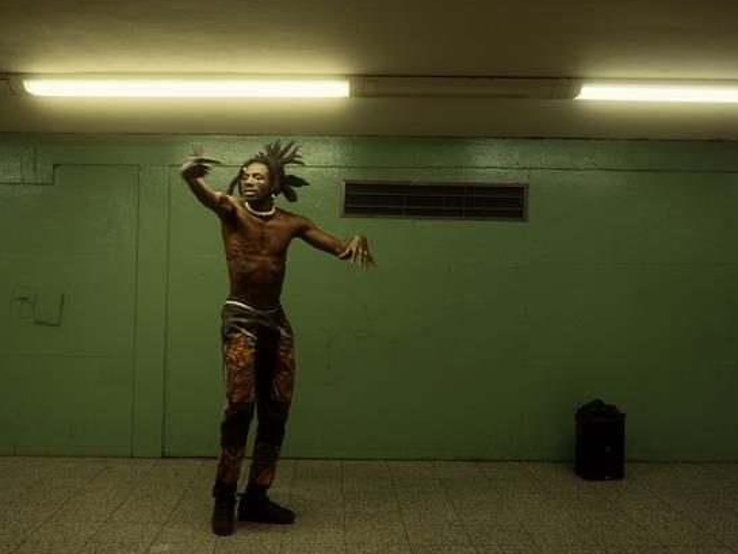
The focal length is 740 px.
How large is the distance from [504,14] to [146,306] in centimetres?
354

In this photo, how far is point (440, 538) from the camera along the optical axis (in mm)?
3930

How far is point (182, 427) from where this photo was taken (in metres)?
5.53

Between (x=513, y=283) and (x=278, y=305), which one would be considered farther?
(x=513, y=283)

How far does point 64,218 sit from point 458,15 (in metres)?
3.64

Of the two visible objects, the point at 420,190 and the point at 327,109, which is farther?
the point at 420,190

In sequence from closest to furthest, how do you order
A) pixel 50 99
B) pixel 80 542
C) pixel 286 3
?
pixel 286 3 < pixel 80 542 < pixel 50 99

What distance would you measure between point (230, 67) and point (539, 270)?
2.89m

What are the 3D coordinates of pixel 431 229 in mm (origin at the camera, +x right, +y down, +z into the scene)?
(475, -362, 5655)

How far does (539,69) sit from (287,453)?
3283 millimetres

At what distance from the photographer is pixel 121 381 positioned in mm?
5524

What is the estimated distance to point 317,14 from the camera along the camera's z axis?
3.22 meters

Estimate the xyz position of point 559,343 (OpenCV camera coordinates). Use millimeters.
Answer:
(1461, 509, 5682)

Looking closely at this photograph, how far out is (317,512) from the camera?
4.33 metres

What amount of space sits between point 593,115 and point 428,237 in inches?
58.0

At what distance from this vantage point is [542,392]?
5.66m

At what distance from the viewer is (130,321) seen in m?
5.55

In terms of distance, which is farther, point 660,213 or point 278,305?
point 660,213

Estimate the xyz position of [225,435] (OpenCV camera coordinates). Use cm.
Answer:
(-79, 87, 401)

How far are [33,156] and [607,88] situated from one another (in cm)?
413

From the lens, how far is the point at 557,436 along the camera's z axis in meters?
5.63

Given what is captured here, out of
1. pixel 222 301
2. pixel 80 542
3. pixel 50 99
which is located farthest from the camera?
pixel 222 301

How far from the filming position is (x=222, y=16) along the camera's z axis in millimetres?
3252
